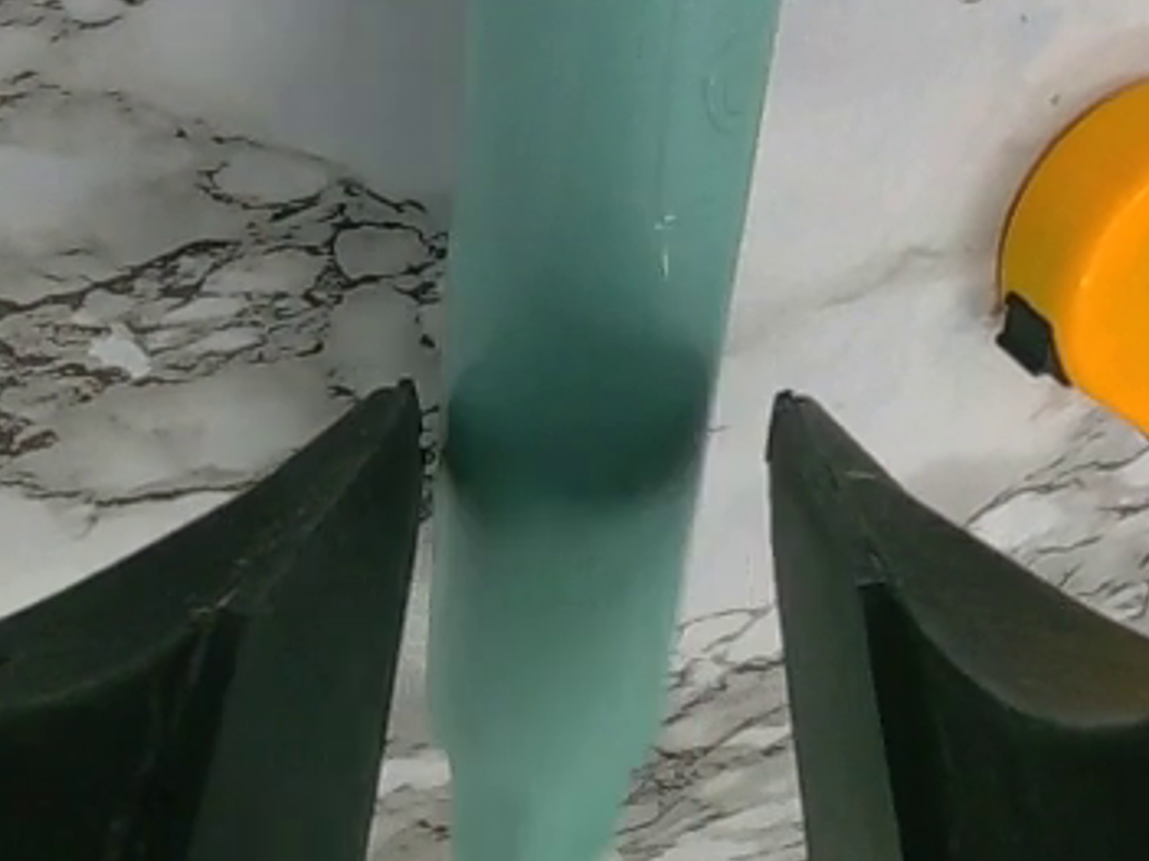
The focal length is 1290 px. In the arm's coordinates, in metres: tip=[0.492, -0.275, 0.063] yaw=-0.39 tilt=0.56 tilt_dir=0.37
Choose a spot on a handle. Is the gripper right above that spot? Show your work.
Handle: at (594, 440)
Where the gripper would land: (595, 419)
Offset right in the image: about -0.005 m
Offset up in the image: about 0.006 m
Image right, in the arm's axes = (cos(yaw), sin(yaw)) = (cos(-0.39), sin(-0.39)) = (0.925, -0.380)
Image up, in the arm's axes = (-sin(yaw), cos(yaw)) = (0.380, 0.925)
Move = offset right * image right + offset up * image up = -0.005 * (0.925, -0.380) + 0.006 * (0.380, 0.925) = (-0.002, 0.007) m
Target = tip + move = (0.492, -0.275) + (-0.002, 0.007) = (0.490, -0.268) m
Distance to move = sqrt((-0.002)^2 + 0.007^2) = 0.007 m
Lined up (within 0.02 m)? 0.007 < 0.02, so yes
